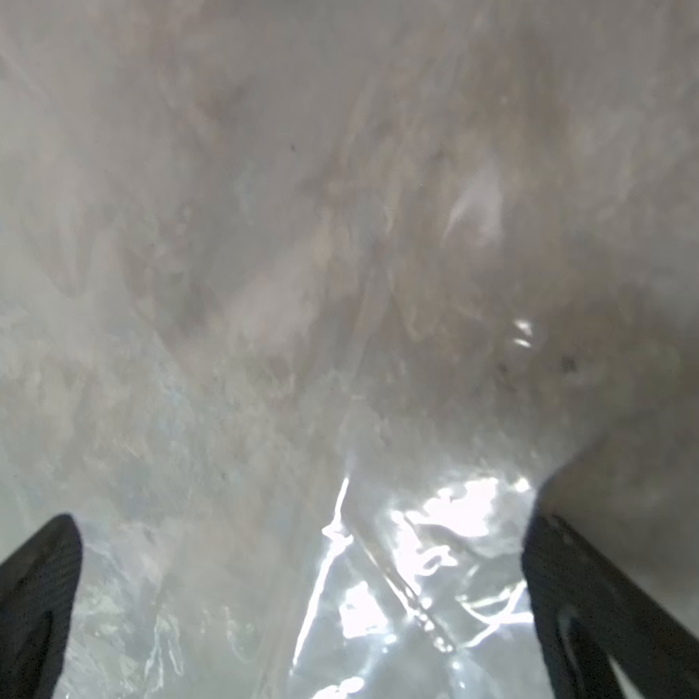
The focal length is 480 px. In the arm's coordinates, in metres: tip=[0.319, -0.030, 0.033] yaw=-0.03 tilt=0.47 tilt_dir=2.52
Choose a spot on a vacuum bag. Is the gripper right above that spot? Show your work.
Vacuum bag: at (148, 232)
Where the gripper would land: (343, 488)
Error right in the picture ≈ -0.052 m
Error up in the picture ≈ 0.055 m
Picture right, in the arm's axes = (cos(yaw), sin(yaw)) = (cos(-0.03), sin(-0.03)) = (1.000, -0.030)
Picture up, in the arm's axes = (-sin(yaw), cos(yaw)) = (0.030, 1.000)
Move = error right * picture right + error up * picture up = -0.052 * (1.000, -0.030) + 0.055 * (0.030, 1.000) = (-0.050, 0.057) m
New position = tip + move = (0.319, -0.030) + (-0.050, 0.057) = (0.269, 0.027) m
Distance to move = sqrt((-0.050)^2 + 0.057^2) = 0.076 m
Lined up (within 0.02 m)? 0.076 >= 0.02, so no
